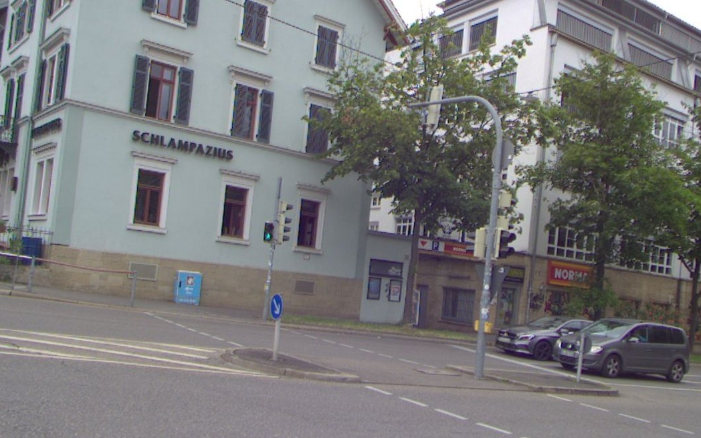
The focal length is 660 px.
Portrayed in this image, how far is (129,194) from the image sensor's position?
72.0ft

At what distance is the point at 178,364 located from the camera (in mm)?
9402

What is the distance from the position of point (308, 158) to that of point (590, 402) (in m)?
15.9

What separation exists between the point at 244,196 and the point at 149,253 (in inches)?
189

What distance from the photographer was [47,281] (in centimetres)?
2047

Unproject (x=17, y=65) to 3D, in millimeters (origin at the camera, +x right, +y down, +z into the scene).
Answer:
(-12770, -5638, 26107)

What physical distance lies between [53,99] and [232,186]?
6.51 metres

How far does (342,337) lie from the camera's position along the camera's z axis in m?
19.4

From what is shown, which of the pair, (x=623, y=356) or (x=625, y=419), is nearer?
(x=625, y=419)

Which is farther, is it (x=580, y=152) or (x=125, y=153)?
(x=580, y=152)

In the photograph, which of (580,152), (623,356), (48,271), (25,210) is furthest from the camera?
(580,152)

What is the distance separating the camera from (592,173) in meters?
30.4

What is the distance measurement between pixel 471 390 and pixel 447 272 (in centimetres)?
2303

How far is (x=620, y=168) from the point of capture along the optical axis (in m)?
27.3

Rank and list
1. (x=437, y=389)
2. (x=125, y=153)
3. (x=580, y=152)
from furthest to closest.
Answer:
(x=580, y=152) > (x=125, y=153) > (x=437, y=389)

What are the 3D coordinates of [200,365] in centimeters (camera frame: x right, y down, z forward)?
(-222, 209, 970)

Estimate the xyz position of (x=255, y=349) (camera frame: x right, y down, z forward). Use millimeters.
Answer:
(-1800, 2376, 12373)

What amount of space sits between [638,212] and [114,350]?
22674 mm

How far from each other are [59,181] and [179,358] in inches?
511

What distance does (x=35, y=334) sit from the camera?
10.7 m

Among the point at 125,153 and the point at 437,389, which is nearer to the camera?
the point at 437,389

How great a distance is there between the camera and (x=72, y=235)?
20967 mm

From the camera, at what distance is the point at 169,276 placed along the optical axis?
22.5 meters
